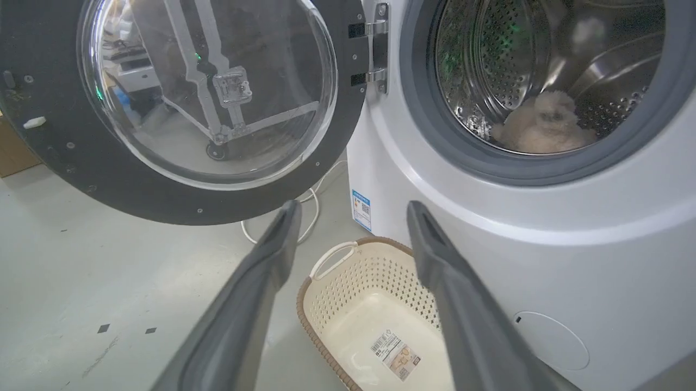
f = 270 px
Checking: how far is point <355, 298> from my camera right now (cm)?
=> 58.7 cm
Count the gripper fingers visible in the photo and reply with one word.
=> Two
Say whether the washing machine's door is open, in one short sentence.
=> Yes, the washing machine's door is open.
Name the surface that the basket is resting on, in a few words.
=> A pale grey floor
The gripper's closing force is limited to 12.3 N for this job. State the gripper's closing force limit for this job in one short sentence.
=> The closing force limit is 12.3 N.
